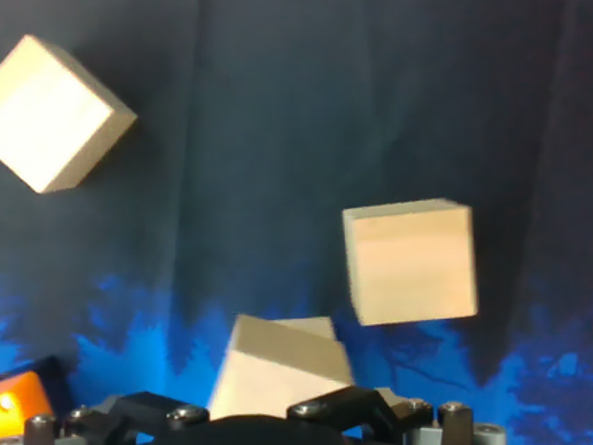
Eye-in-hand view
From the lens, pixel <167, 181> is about 16 in away.
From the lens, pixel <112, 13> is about 15 in away.
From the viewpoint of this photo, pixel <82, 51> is 15 in away.
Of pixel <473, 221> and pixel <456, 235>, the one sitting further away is pixel <473, 221>.
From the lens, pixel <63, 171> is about 13 in away.
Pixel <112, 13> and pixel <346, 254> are 8 in apart.
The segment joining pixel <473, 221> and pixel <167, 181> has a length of 8 in.
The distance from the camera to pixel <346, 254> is 16 in.
